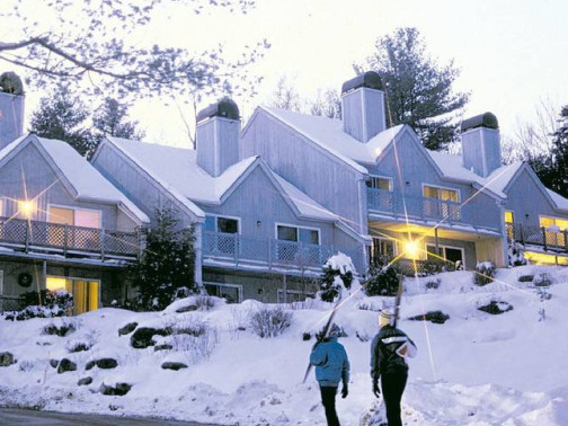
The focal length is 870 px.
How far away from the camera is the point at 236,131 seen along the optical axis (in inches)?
1593

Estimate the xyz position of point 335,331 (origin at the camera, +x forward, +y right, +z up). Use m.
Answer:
(12.77, 0.76, -1.75)

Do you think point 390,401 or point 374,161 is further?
point 374,161

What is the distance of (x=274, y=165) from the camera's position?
43170mm

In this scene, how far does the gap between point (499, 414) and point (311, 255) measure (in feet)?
82.1

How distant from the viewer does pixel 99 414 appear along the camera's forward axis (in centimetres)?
1634

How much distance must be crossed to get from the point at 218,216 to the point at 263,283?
11.1 feet

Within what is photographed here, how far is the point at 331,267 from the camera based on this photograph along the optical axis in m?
29.5

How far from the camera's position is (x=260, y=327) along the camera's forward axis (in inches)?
872

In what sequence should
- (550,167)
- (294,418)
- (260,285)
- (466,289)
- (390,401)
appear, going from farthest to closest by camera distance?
1. (550,167)
2. (260,285)
3. (466,289)
4. (294,418)
5. (390,401)

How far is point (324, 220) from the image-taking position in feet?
128

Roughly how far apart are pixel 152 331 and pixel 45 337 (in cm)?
408

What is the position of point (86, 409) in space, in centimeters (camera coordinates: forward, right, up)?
(1723, -396, -394)

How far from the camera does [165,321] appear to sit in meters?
23.7

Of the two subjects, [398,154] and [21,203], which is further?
[398,154]

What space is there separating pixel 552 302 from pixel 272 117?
23643 millimetres

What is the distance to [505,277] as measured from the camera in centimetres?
3319

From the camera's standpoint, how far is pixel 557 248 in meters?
45.4

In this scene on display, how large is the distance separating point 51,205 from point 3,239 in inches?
128

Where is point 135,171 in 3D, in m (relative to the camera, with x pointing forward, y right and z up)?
(38.02, -6.49, 1.80)

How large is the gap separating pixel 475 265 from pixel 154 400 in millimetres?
28279

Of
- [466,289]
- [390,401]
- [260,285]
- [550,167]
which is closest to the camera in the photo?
[390,401]
